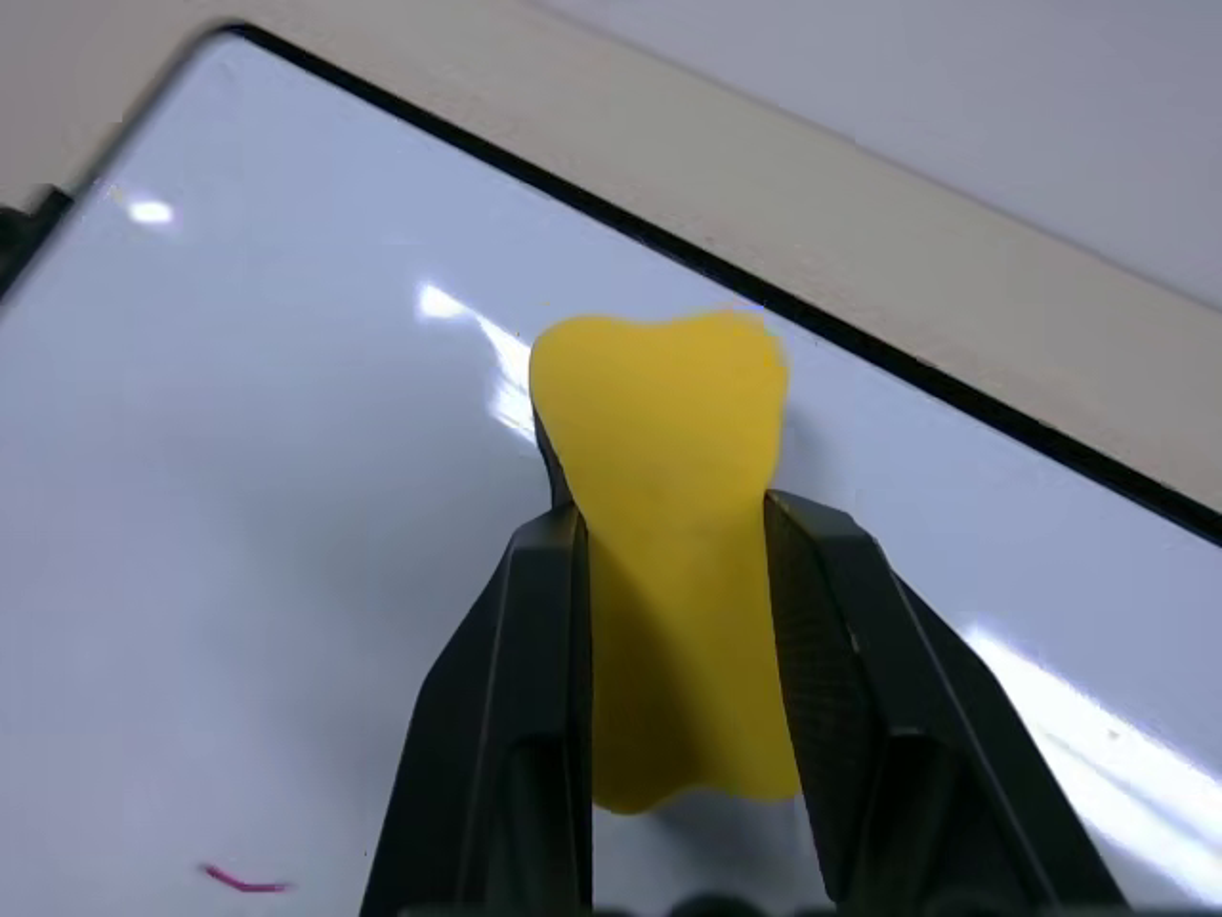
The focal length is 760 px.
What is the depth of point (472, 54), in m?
0.172
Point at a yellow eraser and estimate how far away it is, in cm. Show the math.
Location: (673, 514)
Edges: (656, 324), (675, 793)
Size in the image = √((675 − 656)² + (793 − 324)²) = 469 px
Physical size ≈ 6.3 cm
Distance from the camera = focal length × physical size ÷ size in the image = 760 × 6.3 ÷ 469 = 10.2 cm
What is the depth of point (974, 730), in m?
0.063
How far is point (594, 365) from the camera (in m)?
0.104
